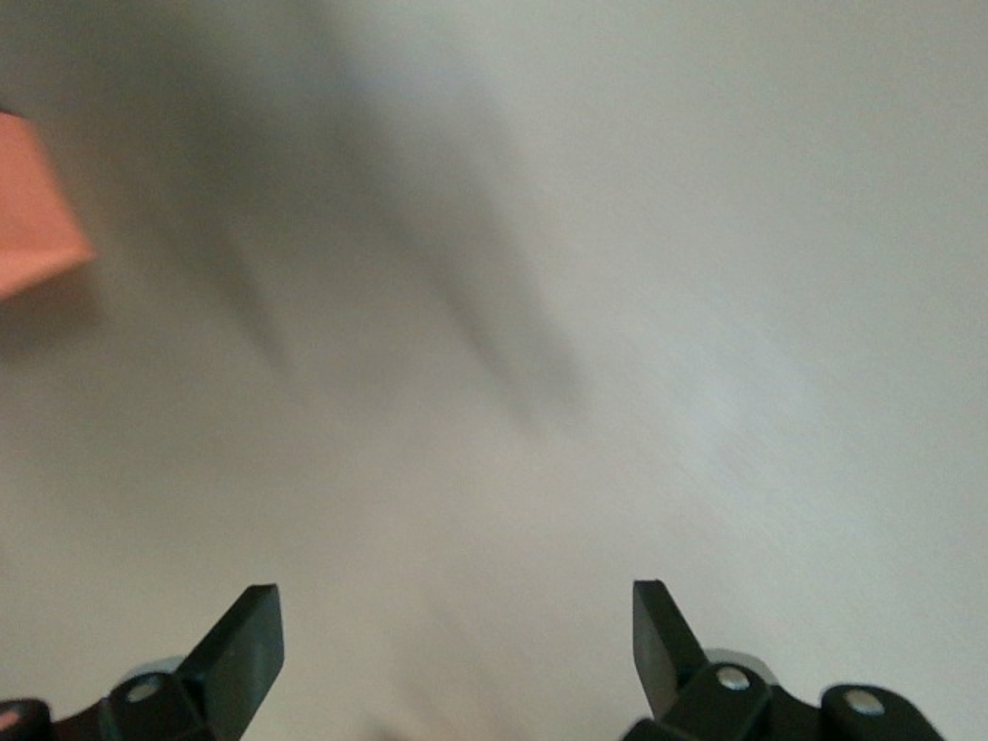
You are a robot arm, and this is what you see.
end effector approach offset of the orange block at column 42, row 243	9.3 cm
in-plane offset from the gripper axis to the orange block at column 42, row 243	17.5 cm left, then 10.3 cm up
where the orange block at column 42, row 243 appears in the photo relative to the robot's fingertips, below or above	above
